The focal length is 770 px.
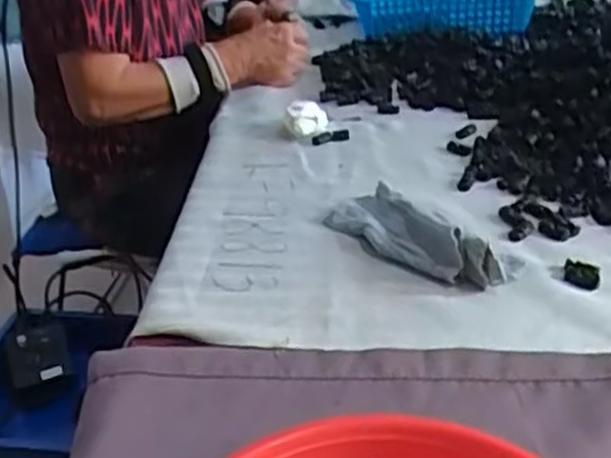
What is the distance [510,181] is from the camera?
77.2 cm

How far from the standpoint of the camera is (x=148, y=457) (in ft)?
1.602

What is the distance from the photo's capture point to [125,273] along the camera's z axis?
1.147 m

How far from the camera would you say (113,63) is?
974 mm

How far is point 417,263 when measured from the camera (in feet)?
2.133

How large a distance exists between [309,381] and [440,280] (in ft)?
0.506

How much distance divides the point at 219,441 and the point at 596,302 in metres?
0.316

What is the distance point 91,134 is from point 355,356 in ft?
2.076

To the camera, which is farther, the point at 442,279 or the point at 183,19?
the point at 183,19

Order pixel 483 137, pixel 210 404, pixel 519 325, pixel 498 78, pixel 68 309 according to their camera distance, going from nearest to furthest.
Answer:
pixel 210 404, pixel 519 325, pixel 483 137, pixel 498 78, pixel 68 309

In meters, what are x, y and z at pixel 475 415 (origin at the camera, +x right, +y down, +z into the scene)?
(0.111, 0.122, 0.508)

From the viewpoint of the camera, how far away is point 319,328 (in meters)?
0.594

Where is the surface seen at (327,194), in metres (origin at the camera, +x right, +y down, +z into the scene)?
(0.023, -0.035, 0.785)

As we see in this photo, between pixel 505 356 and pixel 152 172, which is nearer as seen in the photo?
pixel 505 356

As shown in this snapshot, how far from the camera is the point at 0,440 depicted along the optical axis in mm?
856

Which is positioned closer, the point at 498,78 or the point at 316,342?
the point at 316,342

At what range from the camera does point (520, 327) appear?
0.586 metres

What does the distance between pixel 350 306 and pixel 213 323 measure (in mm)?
109

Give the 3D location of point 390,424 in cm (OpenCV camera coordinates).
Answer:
(5.0, 11.6, 46.0)

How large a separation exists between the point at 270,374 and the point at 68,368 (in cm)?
52.1

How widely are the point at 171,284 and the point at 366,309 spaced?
16.5 centimetres

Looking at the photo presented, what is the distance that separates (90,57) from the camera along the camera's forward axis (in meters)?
0.954

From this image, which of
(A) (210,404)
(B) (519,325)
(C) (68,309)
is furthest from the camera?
(C) (68,309)
